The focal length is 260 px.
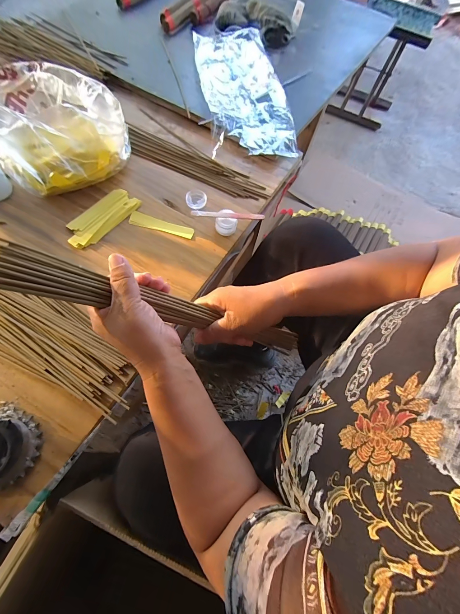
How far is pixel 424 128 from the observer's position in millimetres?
1438

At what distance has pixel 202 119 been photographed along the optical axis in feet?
1.869

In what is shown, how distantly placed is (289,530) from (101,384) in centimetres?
26.6

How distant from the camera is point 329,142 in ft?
4.293

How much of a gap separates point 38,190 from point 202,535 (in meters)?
0.561

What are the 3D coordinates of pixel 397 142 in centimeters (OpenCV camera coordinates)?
(74.7, -71.9, 137.5)

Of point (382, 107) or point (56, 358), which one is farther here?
point (382, 107)

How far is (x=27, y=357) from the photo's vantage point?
0.317 metres

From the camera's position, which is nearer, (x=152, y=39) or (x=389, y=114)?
(x=152, y=39)

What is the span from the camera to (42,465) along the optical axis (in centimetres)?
26.0

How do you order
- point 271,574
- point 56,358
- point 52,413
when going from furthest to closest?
point 56,358
point 52,413
point 271,574

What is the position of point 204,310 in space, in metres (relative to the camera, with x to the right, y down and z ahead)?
(-0.032, 0.009, 0.285)

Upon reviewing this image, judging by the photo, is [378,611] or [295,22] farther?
[295,22]

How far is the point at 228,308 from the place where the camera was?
28.2cm

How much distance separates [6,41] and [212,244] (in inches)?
27.54

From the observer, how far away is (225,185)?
52.0cm

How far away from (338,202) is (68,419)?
118.8 cm

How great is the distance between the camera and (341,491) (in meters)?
0.153

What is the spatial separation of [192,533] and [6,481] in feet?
0.739

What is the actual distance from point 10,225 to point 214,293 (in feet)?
1.280

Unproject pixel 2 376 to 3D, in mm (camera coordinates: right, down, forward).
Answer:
(-306, 95, 303)

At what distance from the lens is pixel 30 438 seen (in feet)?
0.871

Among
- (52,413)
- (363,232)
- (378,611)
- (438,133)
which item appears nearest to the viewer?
(378,611)
